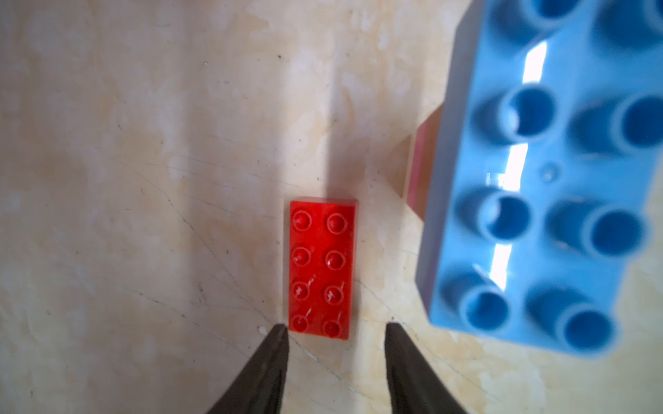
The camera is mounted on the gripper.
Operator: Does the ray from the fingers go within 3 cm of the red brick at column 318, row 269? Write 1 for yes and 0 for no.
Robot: 1
